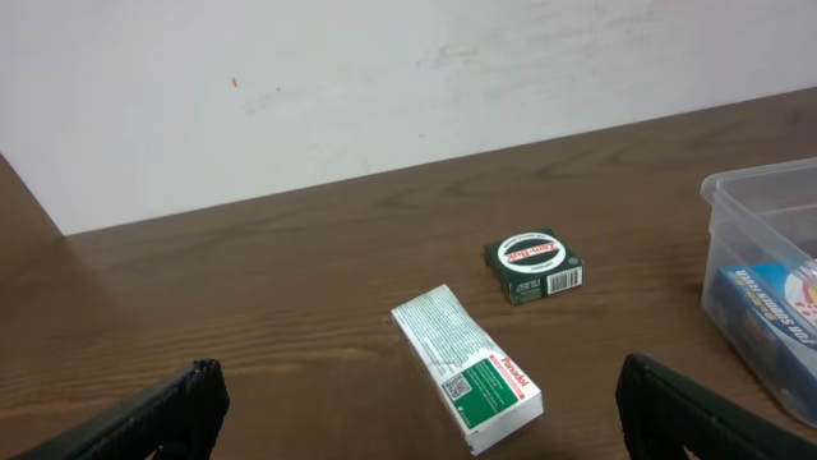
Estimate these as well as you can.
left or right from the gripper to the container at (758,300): right
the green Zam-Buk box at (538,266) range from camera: 33.5 cm
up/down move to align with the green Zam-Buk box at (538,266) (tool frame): 10.1 cm down
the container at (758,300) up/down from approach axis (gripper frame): 7.1 cm down
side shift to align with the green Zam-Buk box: 10.3 cm to the right
